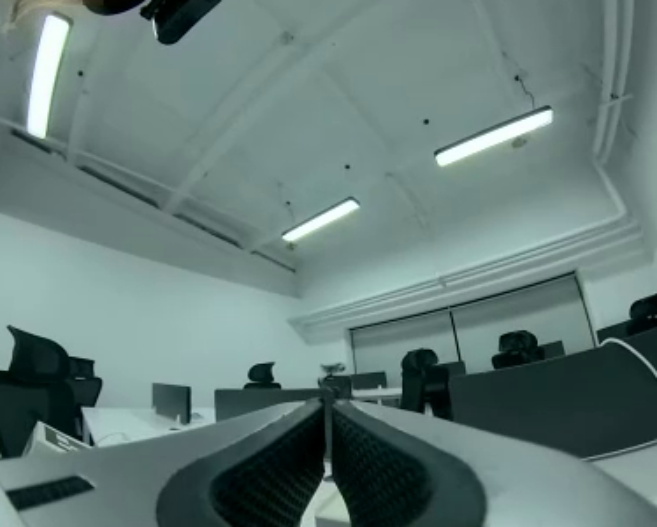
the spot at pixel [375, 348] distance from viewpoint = 3.9 m.
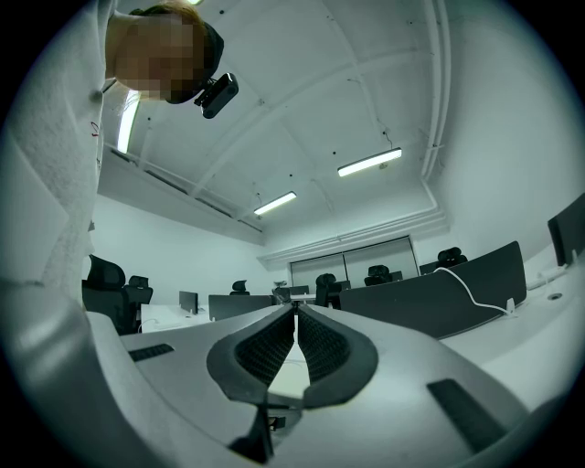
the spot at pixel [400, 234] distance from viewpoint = 2.7 m.
